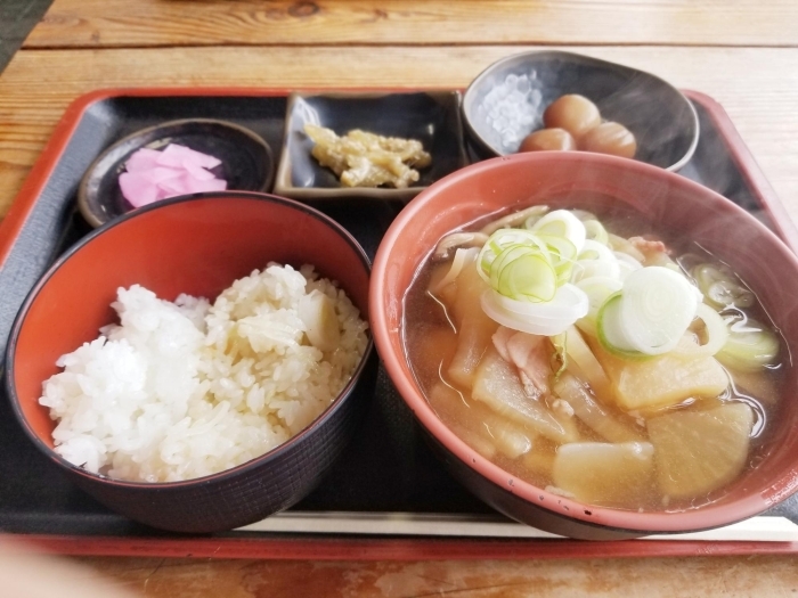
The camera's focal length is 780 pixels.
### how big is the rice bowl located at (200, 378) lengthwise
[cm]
Estimated 11.0 centimeters.

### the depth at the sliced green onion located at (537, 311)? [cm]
Close to 23.9 centimeters.

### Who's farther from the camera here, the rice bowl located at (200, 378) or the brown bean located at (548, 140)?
The brown bean, it's more distant.

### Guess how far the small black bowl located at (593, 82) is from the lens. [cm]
Around 39.1 centimeters.

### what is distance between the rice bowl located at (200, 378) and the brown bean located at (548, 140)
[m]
Close to 0.188 meters.

